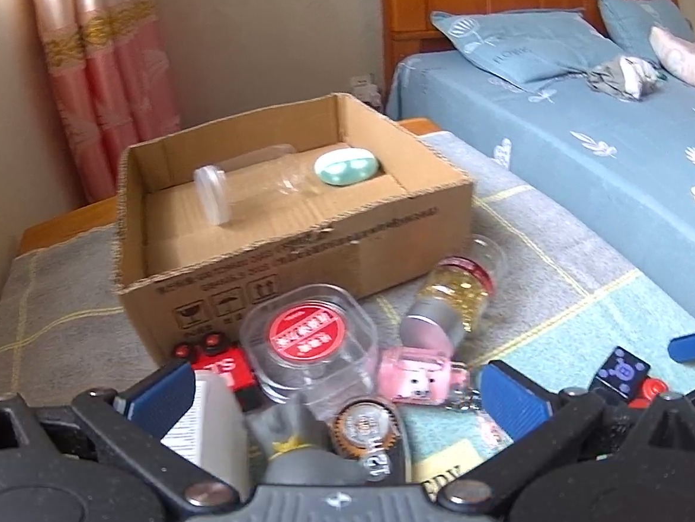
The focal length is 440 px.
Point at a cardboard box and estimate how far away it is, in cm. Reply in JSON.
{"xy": [296, 258], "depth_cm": 27.3}
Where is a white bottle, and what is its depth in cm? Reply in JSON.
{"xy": [210, 425], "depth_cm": 18.8}
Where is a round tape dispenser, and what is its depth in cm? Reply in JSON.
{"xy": [364, 430], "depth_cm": 23.3}
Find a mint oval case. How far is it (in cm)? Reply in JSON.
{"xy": [346, 166], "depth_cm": 41.7}
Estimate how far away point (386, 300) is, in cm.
32.5
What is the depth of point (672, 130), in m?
0.806
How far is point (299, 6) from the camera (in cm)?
124.1
